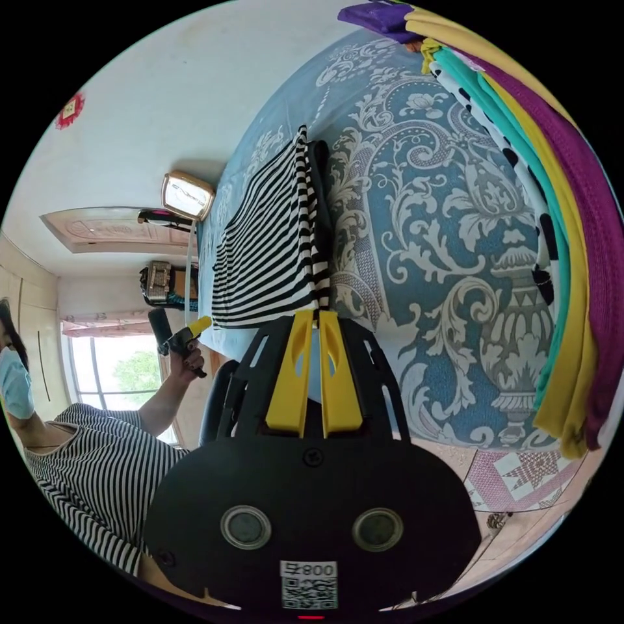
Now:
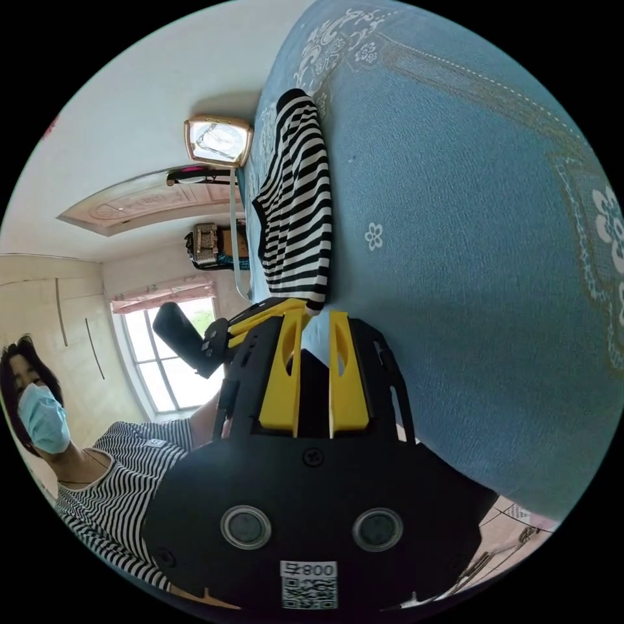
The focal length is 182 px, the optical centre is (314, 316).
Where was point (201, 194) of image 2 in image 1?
[162, 235]
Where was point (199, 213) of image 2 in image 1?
[157, 251]
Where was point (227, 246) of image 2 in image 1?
[178, 286]
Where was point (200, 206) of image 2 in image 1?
[159, 244]
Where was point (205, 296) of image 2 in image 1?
[151, 333]
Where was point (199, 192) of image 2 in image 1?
[162, 232]
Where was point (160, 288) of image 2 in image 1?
[109, 317]
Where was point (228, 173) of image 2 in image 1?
[190, 223]
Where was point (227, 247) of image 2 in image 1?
[178, 287]
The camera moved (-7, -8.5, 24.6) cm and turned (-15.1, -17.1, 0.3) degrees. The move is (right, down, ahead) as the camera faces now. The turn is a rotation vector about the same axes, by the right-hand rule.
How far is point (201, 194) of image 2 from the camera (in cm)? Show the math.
Match in image 1: (162, 235)
Lens distortion: too large to triangulate
Depth ≈ 142.7 cm
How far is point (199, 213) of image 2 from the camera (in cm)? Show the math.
Match in image 1: (157, 251)
Lens distortion: too large to triangulate
Depth ≈ 177.0 cm
